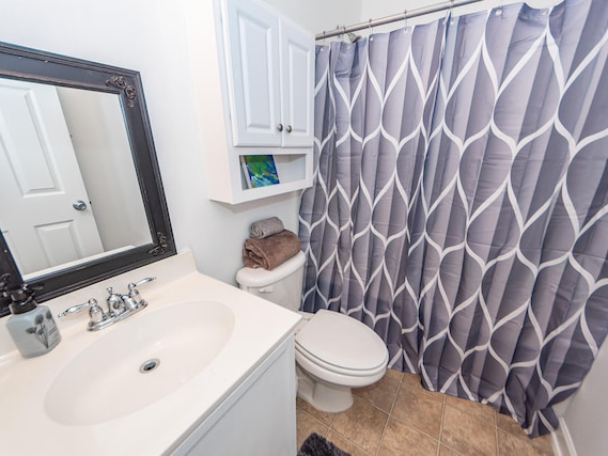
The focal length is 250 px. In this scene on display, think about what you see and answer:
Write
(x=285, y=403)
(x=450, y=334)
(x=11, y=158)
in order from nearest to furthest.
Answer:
(x=11, y=158)
(x=285, y=403)
(x=450, y=334)

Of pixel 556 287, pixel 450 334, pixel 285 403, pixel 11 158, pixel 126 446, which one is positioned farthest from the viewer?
pixel 450 334

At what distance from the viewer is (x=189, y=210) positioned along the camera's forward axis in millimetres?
988

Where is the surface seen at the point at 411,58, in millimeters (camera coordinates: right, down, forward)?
(485, -759, 1104)

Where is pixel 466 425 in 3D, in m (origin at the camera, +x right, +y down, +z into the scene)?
(0.80, 0.97, 1.21)

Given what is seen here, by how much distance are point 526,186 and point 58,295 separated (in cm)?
164

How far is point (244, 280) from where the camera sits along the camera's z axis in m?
1.15

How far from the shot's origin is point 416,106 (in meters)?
1.14

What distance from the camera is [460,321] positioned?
49.1 inches

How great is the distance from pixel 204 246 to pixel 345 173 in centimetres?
81

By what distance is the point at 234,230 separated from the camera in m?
1.19

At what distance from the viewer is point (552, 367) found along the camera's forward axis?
1.05m

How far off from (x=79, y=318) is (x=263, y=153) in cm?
80

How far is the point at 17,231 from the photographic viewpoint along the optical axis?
2.07 ft

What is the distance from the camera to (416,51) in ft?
3.59

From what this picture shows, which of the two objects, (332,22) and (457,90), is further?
(332,22)

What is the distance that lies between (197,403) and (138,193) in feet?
2.11

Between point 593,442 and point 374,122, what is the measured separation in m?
1.58

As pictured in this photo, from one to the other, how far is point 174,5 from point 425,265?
1.45 m

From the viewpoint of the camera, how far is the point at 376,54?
1.17 metres

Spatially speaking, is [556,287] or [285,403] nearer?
[285,403]

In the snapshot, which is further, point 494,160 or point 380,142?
point 380,142

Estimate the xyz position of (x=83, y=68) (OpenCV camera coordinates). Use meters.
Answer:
(-0.57, -0.42, 0.68)
